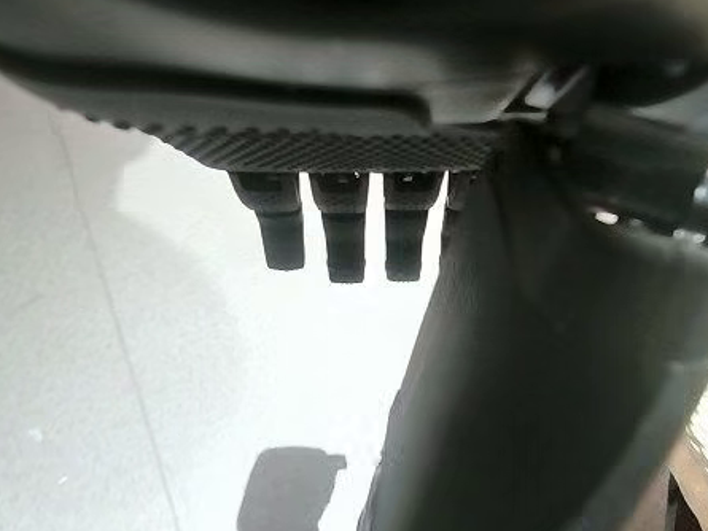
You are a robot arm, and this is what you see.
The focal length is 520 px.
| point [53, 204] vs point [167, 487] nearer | Point [167, 487]. |
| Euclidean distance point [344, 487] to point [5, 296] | 512 mm. |
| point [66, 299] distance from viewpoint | 729 mm. |
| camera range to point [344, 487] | 624 mm. |
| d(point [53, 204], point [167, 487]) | 463 mm. |
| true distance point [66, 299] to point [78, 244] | 92 mm. |
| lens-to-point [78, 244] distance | 779 mm. |
